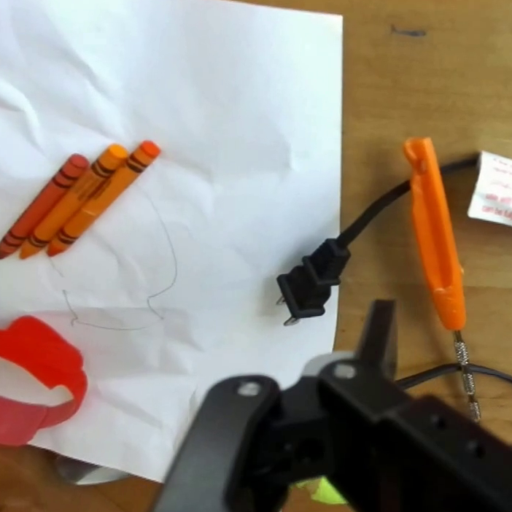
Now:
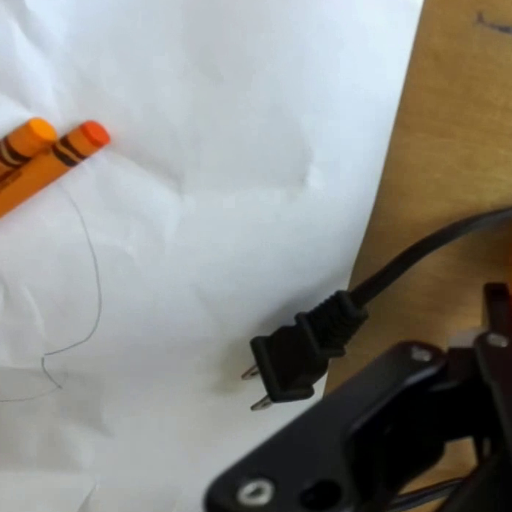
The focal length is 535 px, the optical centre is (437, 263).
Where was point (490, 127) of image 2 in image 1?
[418, 106]
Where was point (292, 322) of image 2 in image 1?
[301, 263]
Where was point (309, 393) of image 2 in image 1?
[321, 312]
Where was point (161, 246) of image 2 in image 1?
[206, 219]
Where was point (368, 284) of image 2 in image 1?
[345, 232]
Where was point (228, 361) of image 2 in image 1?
[266, 292]
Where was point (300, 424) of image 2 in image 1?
on the gripper
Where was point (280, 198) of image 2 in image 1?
[276, 178]
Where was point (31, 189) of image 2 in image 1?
[119, 191]
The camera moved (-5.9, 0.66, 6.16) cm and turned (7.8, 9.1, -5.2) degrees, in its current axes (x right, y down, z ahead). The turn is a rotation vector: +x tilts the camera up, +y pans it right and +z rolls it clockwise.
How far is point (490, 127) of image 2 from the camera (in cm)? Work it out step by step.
Same point in image 1: (418, 106)
Lens distortion: small
Without the rotation = (418, 106) rotated by (-7.8, -9.1, 5.2) degrees = (345, 176)
Disparity in x = 345 − 490 = -145 px
Pixels from centre = 345 − 437 = -92 px
Depth = (focal length × move right − pixels from centre × move ahead) ÷ disparity = (535 × (-5.9) − (-92) × 6.16) ÷ (-145) = (-3156.5 − (-566.72)) ÷ (-145) = -2589.78 ÷ (-145) = 17.9 cm
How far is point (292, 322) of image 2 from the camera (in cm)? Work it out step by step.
Same point in image 1: (301, 263)
Lens distortion: small
Without the rotation = (301, 263) rotated by (-7.8, -9.1, 5.2) degrees = (202, 321)
Disparity in x = 202 − 292 = -90 px
Pixels from centre = 202 − 437 = -235 px
Depth = (focal length × move right − pixels from centre × move ahead) ÷ disparity = (535 × (-5.9) − (-235) × 6.16) ÷ (-90) = (-3156.5 − (-1447.6)) ÷ (-90) = -1708.9 ÷ (-90) = 19.0 cm
